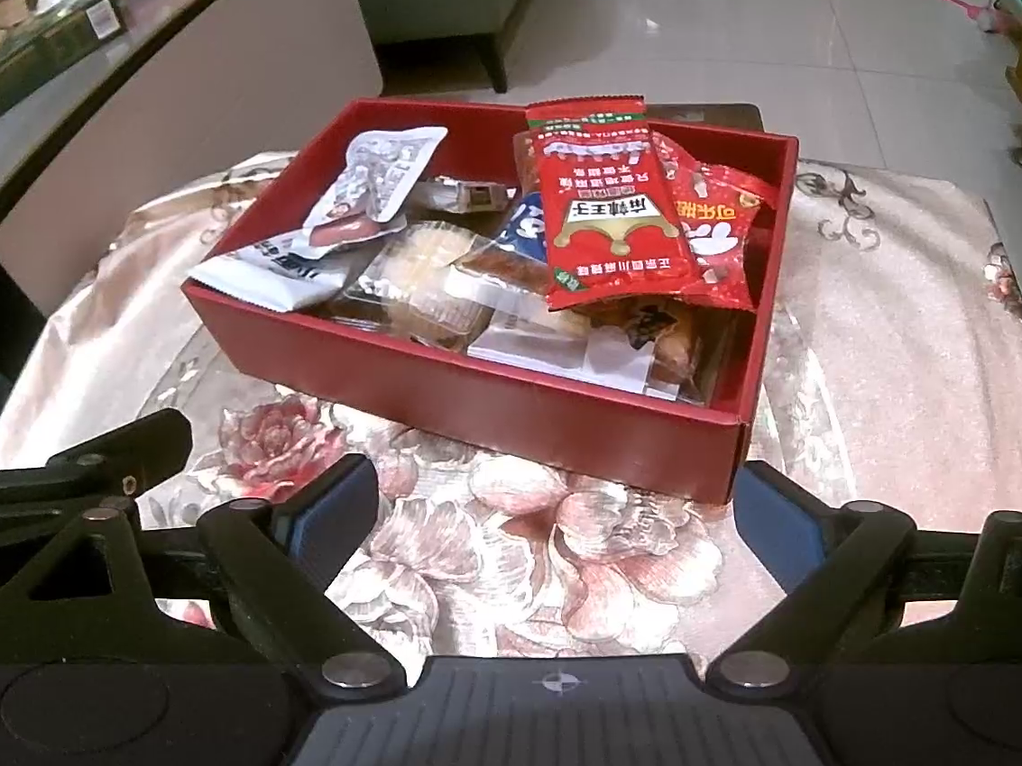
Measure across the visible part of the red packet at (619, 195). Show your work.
True size ≈ 5.4 cm
Edge pixels: (543, 207), (668, 189)
Size in pixels = √((668 − 543)² + (207 − 189)²) = 126 px
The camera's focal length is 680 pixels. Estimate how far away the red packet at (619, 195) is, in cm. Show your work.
Depth = focal length × true size / size in pixels = 680 × 5.4 / 126 = 29.1 cm
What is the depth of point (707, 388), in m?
0.284
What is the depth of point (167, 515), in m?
0.295
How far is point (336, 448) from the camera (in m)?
0.314
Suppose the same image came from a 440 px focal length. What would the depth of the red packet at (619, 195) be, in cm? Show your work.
Depth = focal length × true size / size in pixels = 440 × 5.4 / 126 = 18.9 cm
